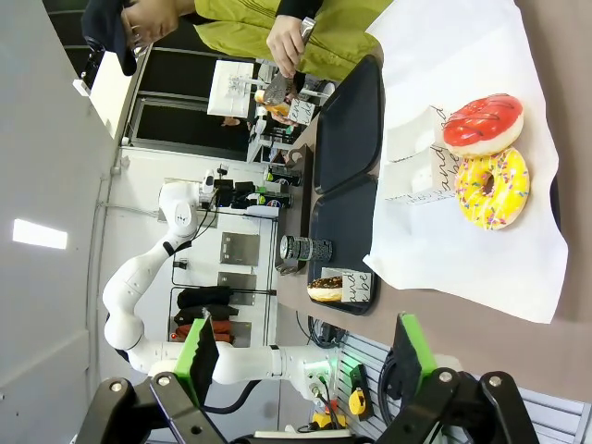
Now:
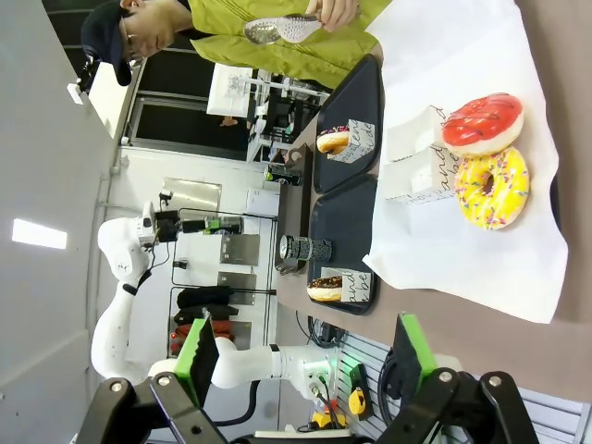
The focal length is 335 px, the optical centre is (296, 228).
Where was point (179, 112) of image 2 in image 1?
[180, 112]
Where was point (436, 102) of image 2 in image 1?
[436, 102]
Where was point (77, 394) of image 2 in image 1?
[77, 394]
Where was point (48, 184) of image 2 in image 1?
[48, 184]
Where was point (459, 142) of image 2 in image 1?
[459, 143]
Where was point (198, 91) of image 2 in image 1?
[198, 91]
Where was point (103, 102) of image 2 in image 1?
[103, 103]
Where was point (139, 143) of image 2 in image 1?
[139, 144]
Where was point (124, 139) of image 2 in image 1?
[124, 139]
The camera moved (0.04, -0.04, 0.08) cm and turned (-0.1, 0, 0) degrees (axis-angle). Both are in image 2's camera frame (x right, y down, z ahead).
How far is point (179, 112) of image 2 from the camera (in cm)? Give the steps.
Same point in image 1: (180, 112)
Lens distortion: too large to triangulate
Depth by eye ≈ 399.7 cm
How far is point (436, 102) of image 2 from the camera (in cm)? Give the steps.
Same point in image 1: (436, 102)
Lens distortion: too large to triangulate
Depth by eye ≈ 40.2 cm
